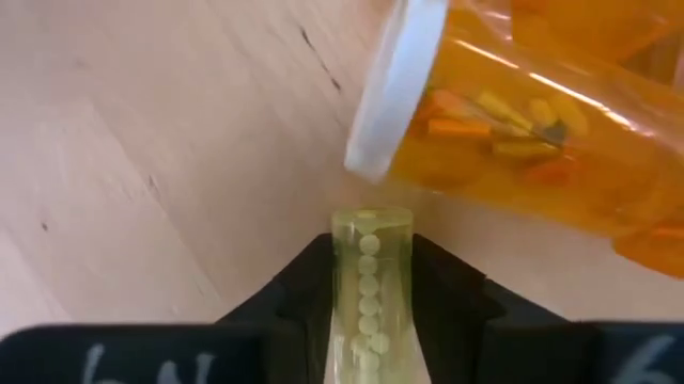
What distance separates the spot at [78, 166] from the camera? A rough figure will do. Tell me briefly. Close to 10 centimeters.
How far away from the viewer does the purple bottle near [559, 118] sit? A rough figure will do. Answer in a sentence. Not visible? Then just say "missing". missing
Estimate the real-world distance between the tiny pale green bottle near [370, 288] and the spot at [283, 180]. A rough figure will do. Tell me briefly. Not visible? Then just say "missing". About 4 centimeters apart.
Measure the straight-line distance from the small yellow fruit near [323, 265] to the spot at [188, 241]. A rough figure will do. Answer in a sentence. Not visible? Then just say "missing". missing
